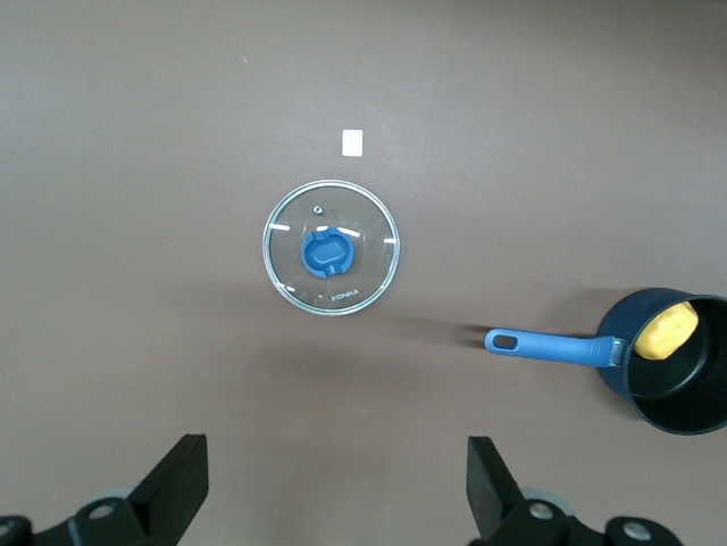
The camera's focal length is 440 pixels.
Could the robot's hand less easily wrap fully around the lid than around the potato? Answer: Yes.
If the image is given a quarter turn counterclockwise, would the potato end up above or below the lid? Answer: Above.
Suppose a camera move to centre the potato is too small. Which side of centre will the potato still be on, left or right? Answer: Right.
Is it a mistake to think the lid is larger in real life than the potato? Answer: No.
